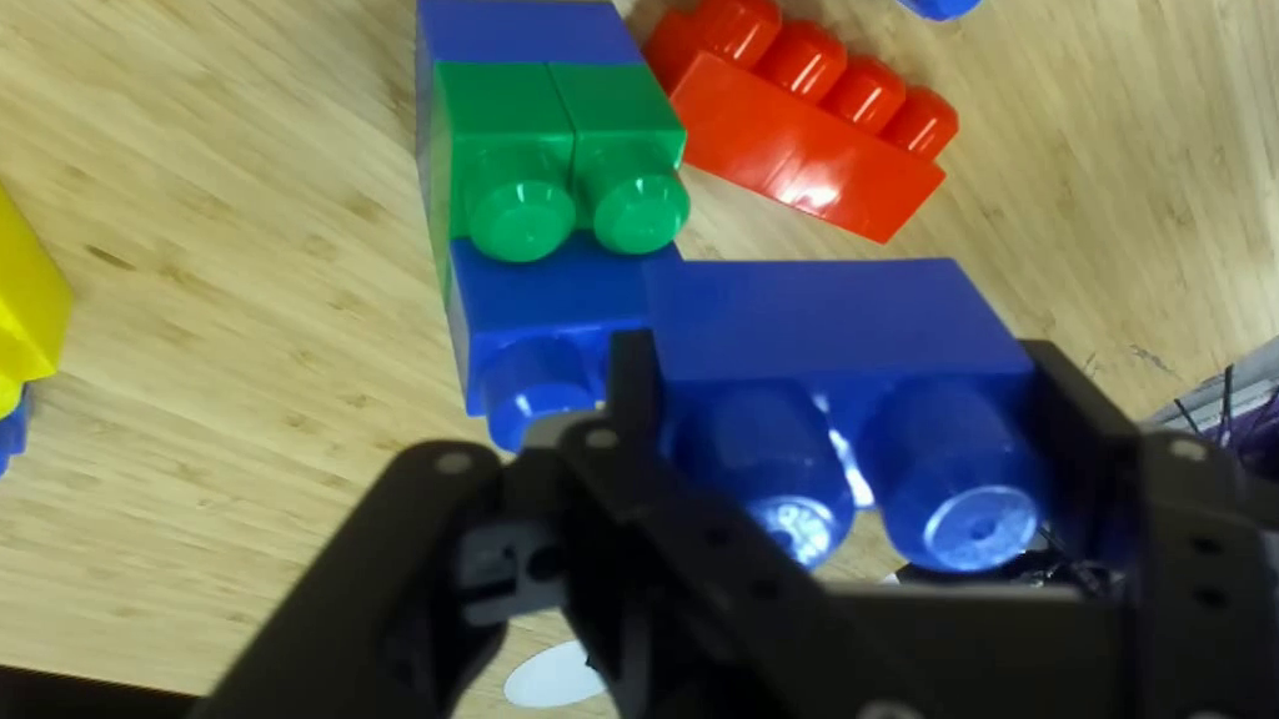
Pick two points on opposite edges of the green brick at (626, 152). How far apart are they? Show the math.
Actual size ≈ 3.1 cm
Endpoints: (575, 163), (684, 141)
Apparent size = √((684 - 575)² + (163 - 141)²) = 111 px
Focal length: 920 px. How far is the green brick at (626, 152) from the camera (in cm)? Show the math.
Distance = focal length · actual size / apparent size = 920 · 3.1 / 111 = 25.7 cm
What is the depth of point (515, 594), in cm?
11.5
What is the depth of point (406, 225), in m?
0.340
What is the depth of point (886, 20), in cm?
33.8
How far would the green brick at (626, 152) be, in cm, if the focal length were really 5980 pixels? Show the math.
Distance = focal length · actual size / apparent size = 5980 · 3.1 / 111 = 167.0 cm
